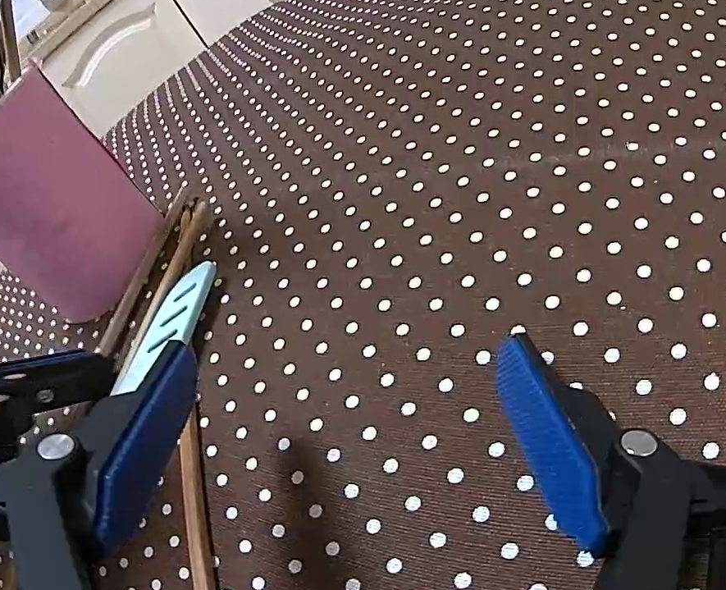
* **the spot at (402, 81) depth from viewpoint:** 22.7 cm
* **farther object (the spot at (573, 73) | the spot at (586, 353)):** The spot at (573, 73)
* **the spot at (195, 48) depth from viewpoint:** 115.5 cm
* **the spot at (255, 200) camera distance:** 22.1 cm
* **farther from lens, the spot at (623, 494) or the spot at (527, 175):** The spot at (527, 175)
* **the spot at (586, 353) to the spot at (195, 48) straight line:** 131.7 cm
